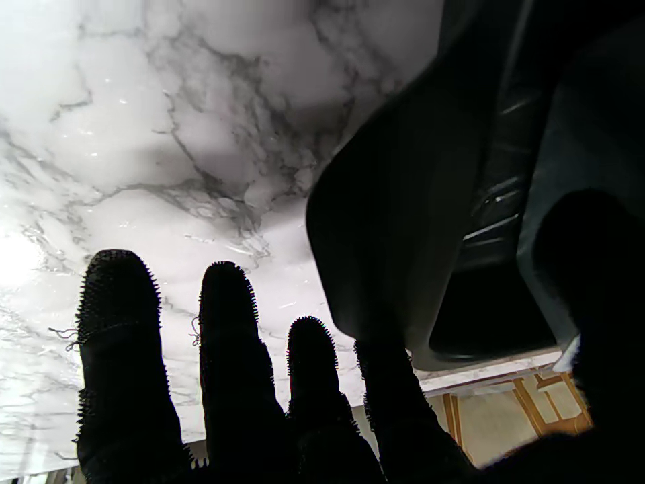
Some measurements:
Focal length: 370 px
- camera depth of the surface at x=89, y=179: 13 centimeters.
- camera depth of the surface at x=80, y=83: 11 centimeters.
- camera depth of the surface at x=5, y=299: 18 centimeters.
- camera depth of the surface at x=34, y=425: 36 centimeters.
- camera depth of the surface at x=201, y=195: 15 centimeters.
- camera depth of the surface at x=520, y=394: 68 centimeters.
